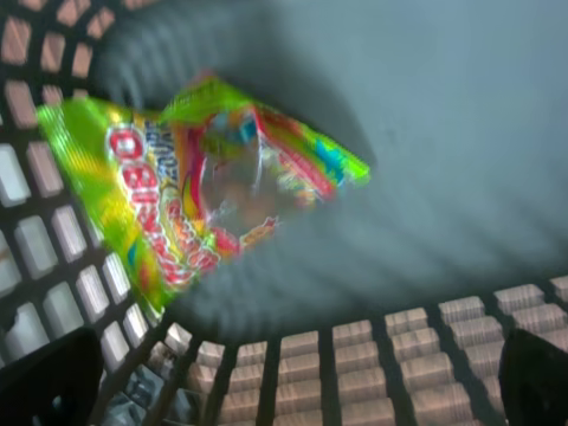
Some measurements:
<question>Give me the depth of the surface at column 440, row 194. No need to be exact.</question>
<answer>The depth is 25cm.</answer>
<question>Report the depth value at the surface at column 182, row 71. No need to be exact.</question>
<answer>It's 26cm away.</answer>
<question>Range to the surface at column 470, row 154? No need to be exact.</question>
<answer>Roughly 25cm from the viewpoint.</answer>
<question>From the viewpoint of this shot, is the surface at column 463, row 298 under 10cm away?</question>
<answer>no</answer>
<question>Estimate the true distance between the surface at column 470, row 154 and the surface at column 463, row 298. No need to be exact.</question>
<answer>Around 10cm, point to point.</answer>
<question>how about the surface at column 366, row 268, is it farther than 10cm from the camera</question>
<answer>yes</answer>
